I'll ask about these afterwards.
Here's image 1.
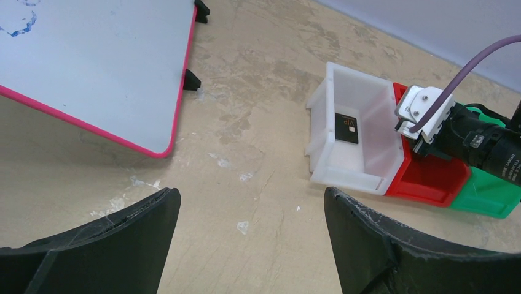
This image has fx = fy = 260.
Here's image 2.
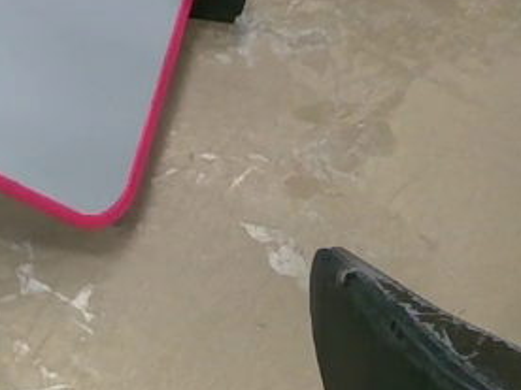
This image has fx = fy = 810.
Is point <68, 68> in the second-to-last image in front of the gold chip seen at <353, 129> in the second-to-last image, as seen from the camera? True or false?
true
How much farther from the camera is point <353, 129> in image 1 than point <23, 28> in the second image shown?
15.0 cm
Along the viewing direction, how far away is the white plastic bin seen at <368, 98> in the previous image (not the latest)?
45.3 cm
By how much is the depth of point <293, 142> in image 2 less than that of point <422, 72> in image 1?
21.6 cm
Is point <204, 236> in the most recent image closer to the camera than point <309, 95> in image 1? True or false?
true
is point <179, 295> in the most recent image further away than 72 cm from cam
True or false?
false
